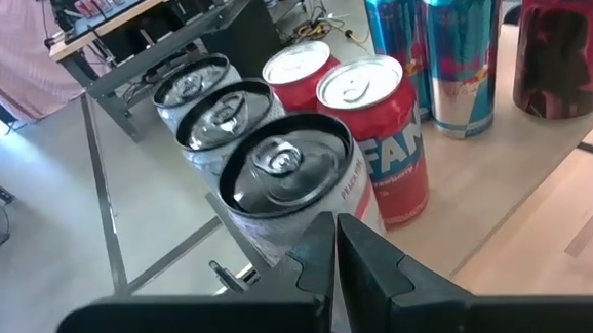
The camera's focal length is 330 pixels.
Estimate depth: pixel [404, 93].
Its depth is about 0.188 m.

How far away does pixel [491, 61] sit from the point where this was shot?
I'd estimate 0.246 m.

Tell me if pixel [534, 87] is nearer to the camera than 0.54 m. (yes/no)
Yes

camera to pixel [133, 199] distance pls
Roughly 2.180 m.

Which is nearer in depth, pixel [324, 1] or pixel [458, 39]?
That would be pixel [458, 39].

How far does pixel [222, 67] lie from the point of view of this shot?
I'd say 0.212 m.

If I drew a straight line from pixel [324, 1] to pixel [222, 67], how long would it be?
Best guess: 3.512 m.

